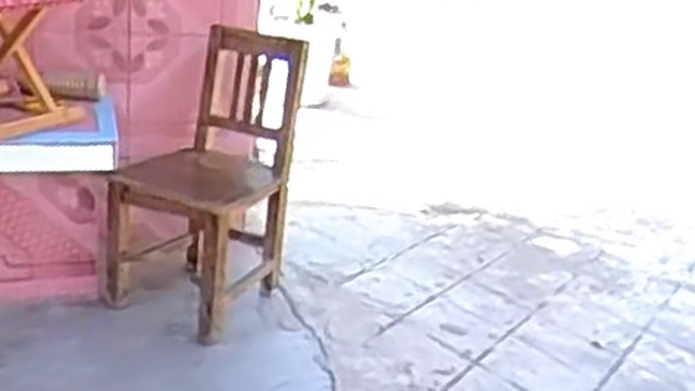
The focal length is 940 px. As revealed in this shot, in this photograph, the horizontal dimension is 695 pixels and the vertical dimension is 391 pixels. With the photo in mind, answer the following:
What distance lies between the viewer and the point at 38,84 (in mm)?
1620

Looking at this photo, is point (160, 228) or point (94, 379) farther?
point (160, 228)

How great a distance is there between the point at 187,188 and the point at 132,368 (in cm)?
35.1

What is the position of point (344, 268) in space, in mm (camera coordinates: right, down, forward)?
(-6, 149, 1947)

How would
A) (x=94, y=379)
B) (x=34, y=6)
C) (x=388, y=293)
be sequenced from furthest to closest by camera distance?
(x=388, y=293)
(x=94, y=379)
(x=34, y=6)

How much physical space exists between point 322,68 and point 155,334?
1.086 metres

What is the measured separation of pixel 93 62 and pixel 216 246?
451mm

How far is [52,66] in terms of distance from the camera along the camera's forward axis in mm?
1784

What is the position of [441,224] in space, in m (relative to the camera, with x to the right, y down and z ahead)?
(0.212, 0.064, 2.149)

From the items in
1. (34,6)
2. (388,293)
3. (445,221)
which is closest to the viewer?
(34,6)

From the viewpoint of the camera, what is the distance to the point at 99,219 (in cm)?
173.8

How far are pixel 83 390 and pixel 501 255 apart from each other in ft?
2.947

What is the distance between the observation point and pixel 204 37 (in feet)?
5.776

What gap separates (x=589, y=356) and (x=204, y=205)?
29.09 inches

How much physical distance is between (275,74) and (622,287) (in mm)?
799

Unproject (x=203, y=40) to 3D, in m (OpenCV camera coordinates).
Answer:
(-0.271, -0.292, 1.764)

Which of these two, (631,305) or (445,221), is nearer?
(631,305)

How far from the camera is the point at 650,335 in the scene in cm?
172.7

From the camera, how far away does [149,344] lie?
1.755 meters

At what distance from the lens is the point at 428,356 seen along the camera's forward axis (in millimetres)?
1704

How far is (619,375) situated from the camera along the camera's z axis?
5.485 feet

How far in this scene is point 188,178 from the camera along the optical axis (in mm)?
1620

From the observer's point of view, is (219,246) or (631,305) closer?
(219,246)
